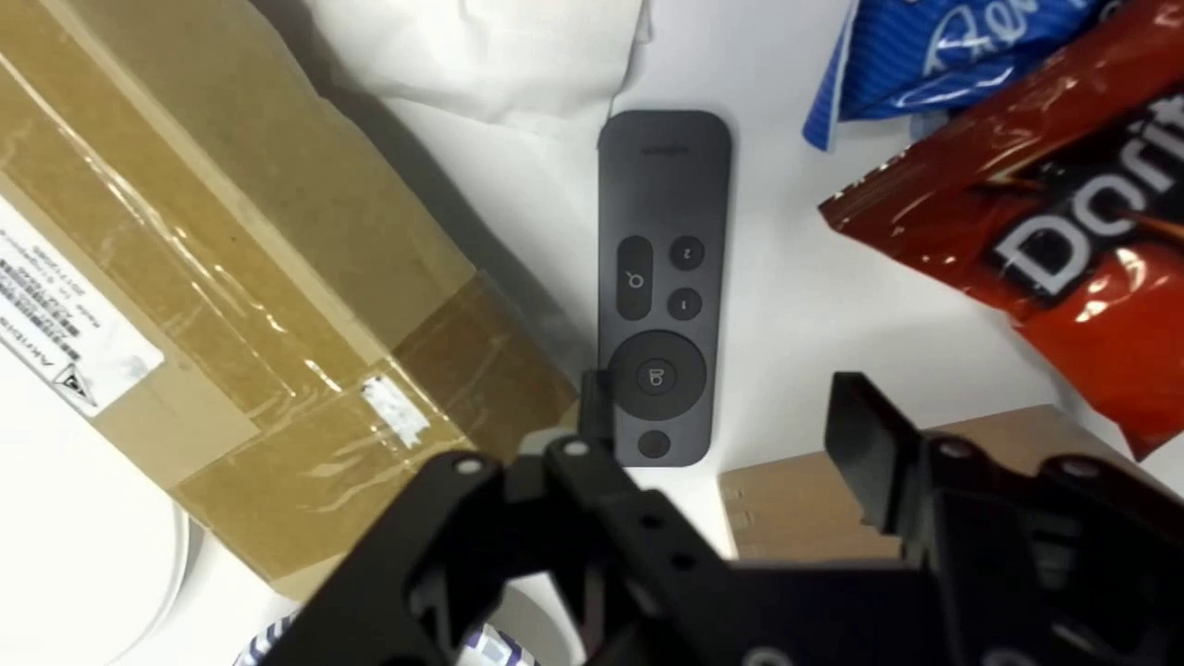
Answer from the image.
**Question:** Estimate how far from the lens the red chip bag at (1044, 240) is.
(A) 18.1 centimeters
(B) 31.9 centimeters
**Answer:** (A) 18.1 centimeters

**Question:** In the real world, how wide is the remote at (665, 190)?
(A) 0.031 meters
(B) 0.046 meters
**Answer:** (B) 0.046 meters

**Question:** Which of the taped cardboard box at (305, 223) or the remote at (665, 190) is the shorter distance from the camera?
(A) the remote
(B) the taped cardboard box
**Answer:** (B) the taped cardboard box

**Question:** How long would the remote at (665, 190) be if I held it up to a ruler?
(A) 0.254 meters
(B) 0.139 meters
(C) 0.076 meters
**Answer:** (B) 0.139 meters

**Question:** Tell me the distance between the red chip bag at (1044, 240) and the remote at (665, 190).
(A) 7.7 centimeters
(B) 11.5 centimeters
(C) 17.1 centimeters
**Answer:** (B) 11.5 centimeters

